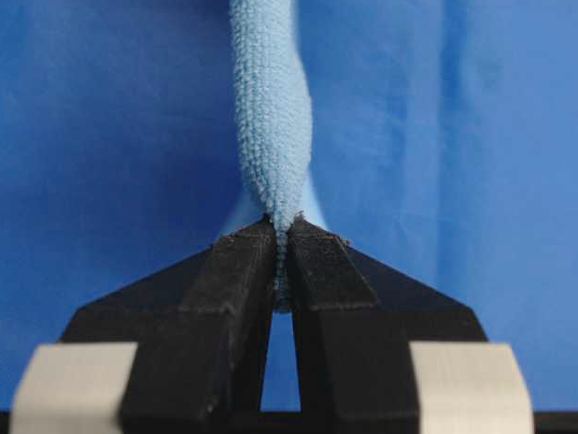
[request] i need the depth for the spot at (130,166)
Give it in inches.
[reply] It's 12.6 in away.
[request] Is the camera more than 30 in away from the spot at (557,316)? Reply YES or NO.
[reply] NO
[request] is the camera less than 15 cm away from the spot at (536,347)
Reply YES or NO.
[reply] NO
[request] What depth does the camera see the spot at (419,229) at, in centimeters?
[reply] About 32.5 cm from the camera.
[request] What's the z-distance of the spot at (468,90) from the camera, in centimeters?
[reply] About 33.3 cm.
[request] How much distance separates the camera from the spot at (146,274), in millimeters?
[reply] 312 mm.
